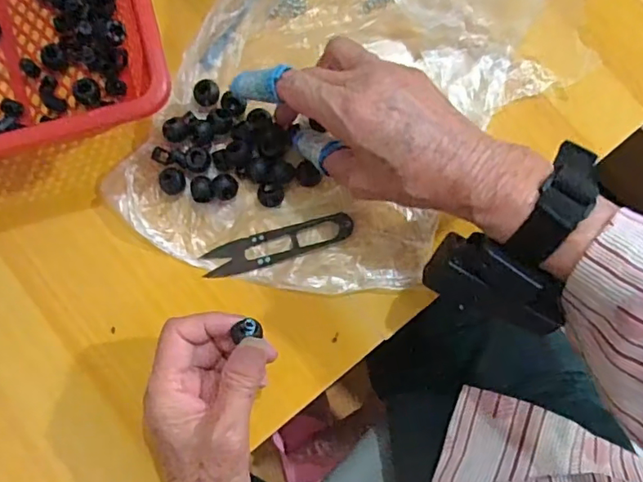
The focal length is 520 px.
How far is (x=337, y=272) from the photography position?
351 mm

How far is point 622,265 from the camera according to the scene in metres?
0.253

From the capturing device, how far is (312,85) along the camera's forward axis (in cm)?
28.6

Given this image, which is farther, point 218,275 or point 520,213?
point 218,275

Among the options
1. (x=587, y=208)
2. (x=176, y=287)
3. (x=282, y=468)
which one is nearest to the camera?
(x=587, y=208)

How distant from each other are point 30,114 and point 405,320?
0.958 feet

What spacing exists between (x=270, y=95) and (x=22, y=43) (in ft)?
0.652

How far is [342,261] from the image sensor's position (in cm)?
35.1

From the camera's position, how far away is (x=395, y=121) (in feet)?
0.909

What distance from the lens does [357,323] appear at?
1.152 feet

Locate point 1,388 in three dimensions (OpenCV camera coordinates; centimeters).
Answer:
(-21.1, 9.7, 33.3)

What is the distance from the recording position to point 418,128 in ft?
0.915

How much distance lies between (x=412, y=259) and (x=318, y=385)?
10.4cm

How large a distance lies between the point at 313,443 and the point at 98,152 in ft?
1.756

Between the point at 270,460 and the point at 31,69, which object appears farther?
the point at 270,460

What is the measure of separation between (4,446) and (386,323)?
26.2 cm

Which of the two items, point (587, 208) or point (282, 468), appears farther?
point (282, 468)

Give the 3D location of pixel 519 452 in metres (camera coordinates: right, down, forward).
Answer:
(0.134, 0.145, 0.368)

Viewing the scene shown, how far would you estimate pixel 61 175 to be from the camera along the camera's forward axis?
350 millimetres

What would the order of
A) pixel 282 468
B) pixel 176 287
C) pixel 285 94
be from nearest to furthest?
pixel 285 94
pixel 176 287
pixel 282 468

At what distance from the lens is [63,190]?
34.9cm

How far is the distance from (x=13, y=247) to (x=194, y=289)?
0.126 meters

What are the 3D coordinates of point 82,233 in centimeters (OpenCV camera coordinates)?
(-16.2, -0.5, 34.7)
